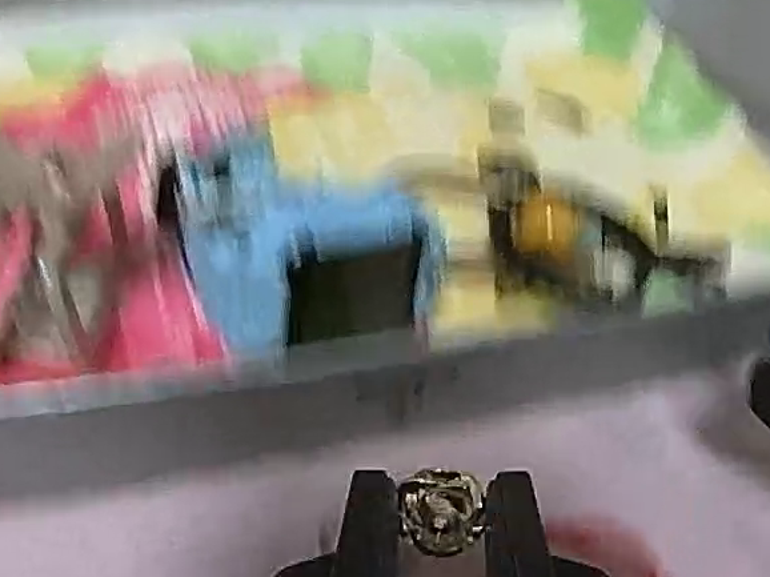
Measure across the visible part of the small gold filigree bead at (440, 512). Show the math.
Actual size ~ 1.4 cm
Edge pixels: (440, 468), (440, 557)
Size in pixels = 557 - 468 = 89 px
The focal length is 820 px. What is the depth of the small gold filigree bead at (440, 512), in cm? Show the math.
Distance = focal length * actual size / size in pixels = 820 * 1.4 / 89 = 12.9 cm
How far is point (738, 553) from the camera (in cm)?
17.8
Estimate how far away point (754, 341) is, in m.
0.221
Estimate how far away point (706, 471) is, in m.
0.197
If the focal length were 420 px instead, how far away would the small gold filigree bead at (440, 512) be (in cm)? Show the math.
Distance = focal length * actual size / size in pixels = 420 * 1.4 / 89 = 6.6 cm
